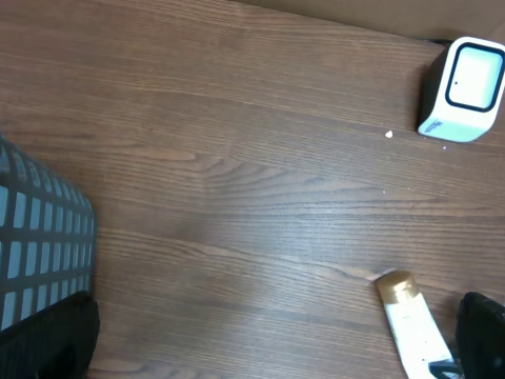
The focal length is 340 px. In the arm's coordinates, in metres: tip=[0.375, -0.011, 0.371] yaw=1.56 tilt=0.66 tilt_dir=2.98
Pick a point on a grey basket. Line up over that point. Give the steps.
Grey basket: pixel (14, 216)
Where the gripper would land: (238, 268)
Error right in the picture ≈ -0.165 m
Error up in the picture ≈ 0.041 m
Picture right, in the arm's axes = (cos(yaw), sin(yaw)) = (cos(1.56), sin(1.56)) = (0.011, 1.000)
Picture up, in the arm's axes = (-sin(yaw), cos(yaw)) = (-1.000, 0.011)
Move = error right × picture right + error up × picture up = -0.165 × (0.011, 1.000) + 0.041 × (-1.000, 0.011) = (-0.043, -0.165) m
New position = tip + move = (0.375, -0.011) + (-0.043, -0.165) = (0.332, -0.176) m
Length of the move = √((-0.043)² + (-0.165)²) = 0.171 m
Lined up before the move (within 0.02 m)? 0.171 ≥ 0.02, so no
